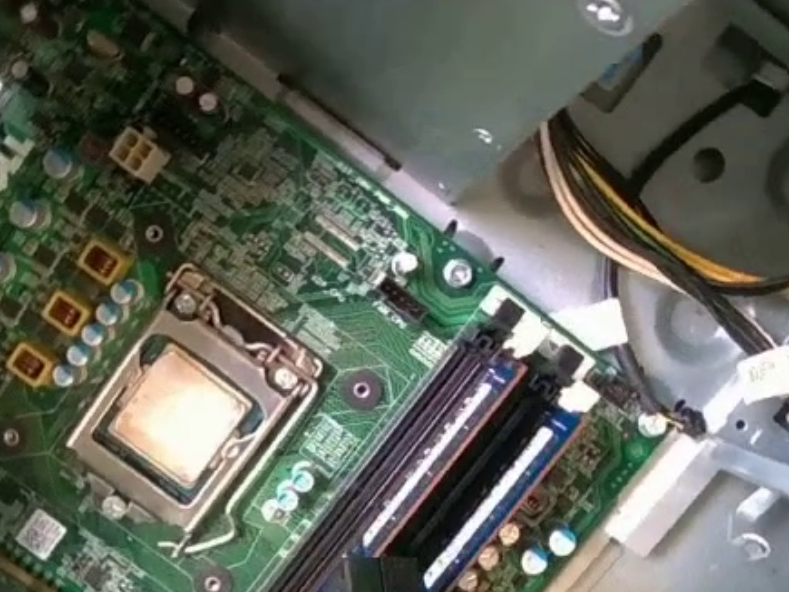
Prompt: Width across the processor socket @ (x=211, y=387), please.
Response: Maybe 50 mm.

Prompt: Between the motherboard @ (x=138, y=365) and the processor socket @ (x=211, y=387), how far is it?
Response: Looks like 22 mm.

